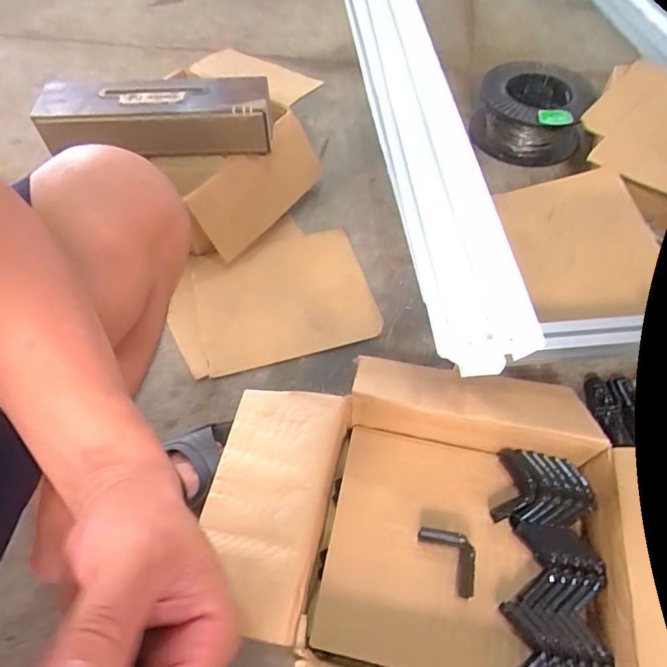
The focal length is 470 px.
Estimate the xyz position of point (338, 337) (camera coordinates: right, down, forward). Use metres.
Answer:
(0.008, 0.006, 0.769)

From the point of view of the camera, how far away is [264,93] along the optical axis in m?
0.812

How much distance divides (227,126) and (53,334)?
2.106 ft

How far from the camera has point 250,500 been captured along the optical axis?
50.8 centimetres

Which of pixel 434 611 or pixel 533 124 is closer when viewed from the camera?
pixel 434 611

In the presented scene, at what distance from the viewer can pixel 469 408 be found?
58.3 cm

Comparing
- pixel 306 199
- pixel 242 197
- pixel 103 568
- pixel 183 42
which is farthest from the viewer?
pixel 183 42

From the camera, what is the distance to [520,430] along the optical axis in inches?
22.62

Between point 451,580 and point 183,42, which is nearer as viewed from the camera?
point 451,580

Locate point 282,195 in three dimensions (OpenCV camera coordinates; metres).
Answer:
(-0.097, -0.264, 0.899)

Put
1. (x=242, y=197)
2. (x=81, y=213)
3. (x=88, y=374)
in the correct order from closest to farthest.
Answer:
(x=88, y=374)
(x=81, y=213)
(x=242, y=197)

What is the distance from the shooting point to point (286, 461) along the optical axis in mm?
539

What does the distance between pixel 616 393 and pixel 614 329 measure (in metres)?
0.152

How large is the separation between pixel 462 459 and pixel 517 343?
0.601 ft

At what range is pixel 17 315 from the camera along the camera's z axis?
0.869 ft

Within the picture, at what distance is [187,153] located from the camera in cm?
82.8

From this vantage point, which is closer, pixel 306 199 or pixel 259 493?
pixel 259 493

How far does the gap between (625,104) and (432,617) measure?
3.184ft

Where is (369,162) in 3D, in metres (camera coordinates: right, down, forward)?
(0.081, -0.379, 1.038)

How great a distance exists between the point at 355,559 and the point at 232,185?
659mm

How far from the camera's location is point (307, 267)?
2.845ft

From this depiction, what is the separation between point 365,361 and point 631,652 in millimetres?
429

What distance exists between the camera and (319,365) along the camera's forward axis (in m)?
0.761
